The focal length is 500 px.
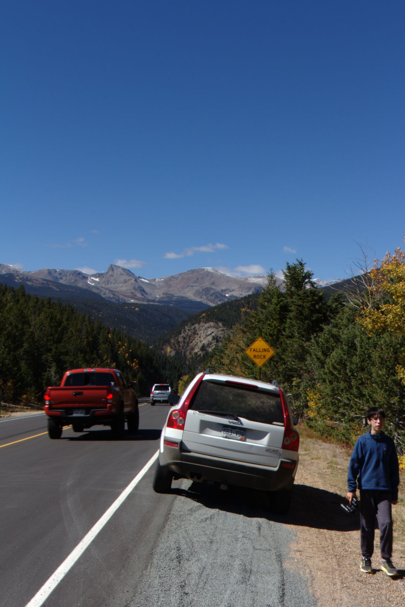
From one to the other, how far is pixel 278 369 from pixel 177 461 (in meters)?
25.7

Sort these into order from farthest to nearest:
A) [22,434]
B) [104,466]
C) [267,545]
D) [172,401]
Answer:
[22,434], [104,466], [172,401], [267,545]

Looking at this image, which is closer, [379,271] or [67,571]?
[67,571]

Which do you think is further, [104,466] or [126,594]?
[104,466]

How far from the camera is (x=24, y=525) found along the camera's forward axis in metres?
5.92

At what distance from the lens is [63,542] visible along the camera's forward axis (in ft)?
17.7

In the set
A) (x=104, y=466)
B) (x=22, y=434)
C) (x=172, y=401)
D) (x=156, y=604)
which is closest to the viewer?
(x=156, y=604)

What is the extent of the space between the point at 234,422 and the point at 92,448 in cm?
688

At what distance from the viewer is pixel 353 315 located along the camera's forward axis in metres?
19.3

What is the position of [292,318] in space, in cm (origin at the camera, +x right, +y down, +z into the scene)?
(587, 96, 3216)

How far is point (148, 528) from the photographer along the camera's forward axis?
5.99m

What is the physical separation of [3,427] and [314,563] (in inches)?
625

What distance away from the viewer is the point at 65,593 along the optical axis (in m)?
4.12

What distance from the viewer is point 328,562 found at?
5.35 meters

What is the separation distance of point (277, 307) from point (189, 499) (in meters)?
31.3

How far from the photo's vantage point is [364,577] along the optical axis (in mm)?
4982

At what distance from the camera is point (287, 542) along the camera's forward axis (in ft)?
19.5

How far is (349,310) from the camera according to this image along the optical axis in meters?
19.7

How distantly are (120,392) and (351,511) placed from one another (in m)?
9.85

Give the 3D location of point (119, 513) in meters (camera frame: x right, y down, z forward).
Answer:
(-1.10, 2.81, 6.59)

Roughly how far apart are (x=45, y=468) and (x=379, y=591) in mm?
6920

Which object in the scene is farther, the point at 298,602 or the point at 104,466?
the point at 104,466

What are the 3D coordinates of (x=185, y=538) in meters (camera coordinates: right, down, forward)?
(-0.20, 2.73, 5.73)
